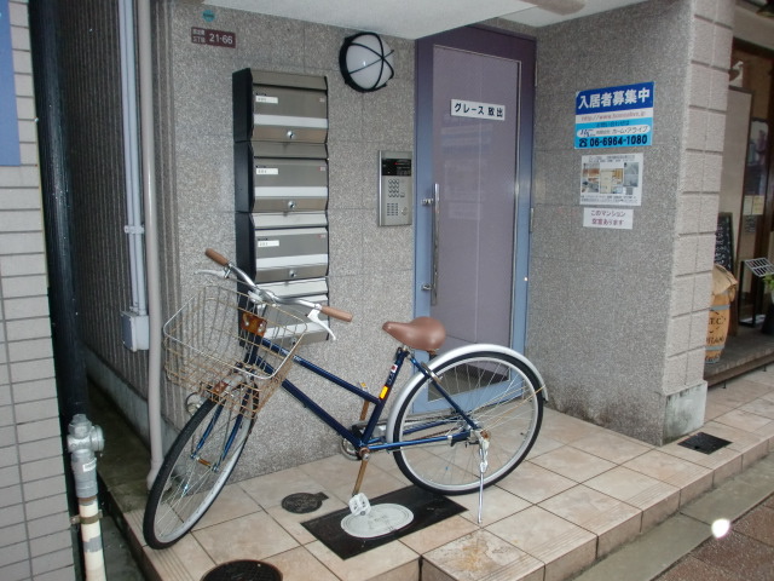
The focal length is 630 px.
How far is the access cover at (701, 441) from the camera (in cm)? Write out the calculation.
Edges: (678, 444), (731, 443)
Physical span ~ 26.8 cm
Span in pixels = sqrt((731 - 678)**2 + (444 - 443)**2) = 53 px
Distance = focal length * physical span / span in pixels = 630 * 26.8 / 53 = 318.6 cm
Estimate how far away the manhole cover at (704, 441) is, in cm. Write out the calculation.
Edges: (678, 443), (730, 442)
Physical span ~ 26.8 cm
Span in pixels = sqrt((730 - 678)**2 + (443 - 442)**2) = 52 px
Distance = focal length * physical span / span in pixels = 630 * 26.8 / 52 = 324.7 cm
